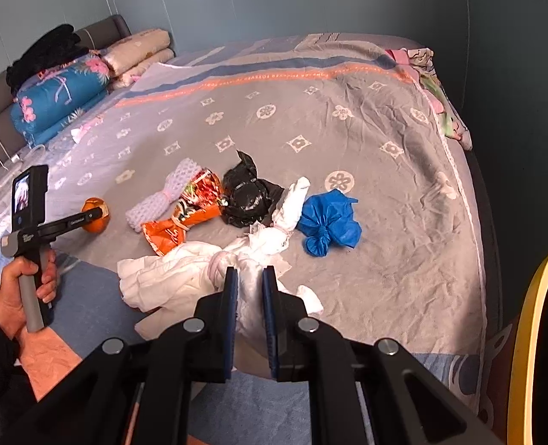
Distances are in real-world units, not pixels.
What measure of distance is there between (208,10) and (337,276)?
195.3cm

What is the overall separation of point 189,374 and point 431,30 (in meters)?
1.709

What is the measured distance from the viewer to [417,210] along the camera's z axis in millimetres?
299

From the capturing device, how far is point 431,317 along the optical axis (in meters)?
0.208

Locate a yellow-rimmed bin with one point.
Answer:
(525,336)

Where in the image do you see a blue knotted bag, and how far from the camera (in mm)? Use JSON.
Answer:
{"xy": [327, 221], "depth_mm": 290}

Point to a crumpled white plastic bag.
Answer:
[180, 276]

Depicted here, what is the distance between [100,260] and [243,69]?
0.699 m

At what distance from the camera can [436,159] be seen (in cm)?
33.2

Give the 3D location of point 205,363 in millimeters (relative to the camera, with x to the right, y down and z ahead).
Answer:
(-18, 40, 65)

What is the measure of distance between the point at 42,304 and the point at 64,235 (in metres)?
0.208

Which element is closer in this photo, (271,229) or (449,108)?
(271,229)

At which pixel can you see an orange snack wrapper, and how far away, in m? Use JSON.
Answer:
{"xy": [184, 219], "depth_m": 0.315}

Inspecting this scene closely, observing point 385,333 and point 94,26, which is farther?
point 94,26

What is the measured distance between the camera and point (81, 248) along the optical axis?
0.368 m

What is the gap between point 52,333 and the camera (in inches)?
9.59

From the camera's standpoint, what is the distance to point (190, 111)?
2.051 feet

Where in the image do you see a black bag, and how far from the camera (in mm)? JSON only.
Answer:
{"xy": [248, 197], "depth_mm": 333}

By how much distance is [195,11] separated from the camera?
137.6cm

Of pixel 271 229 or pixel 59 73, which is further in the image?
pixel 59 73

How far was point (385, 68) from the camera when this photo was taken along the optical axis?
558 millimetres

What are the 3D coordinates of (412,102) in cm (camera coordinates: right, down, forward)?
(27.9, -22.9, 42.6)
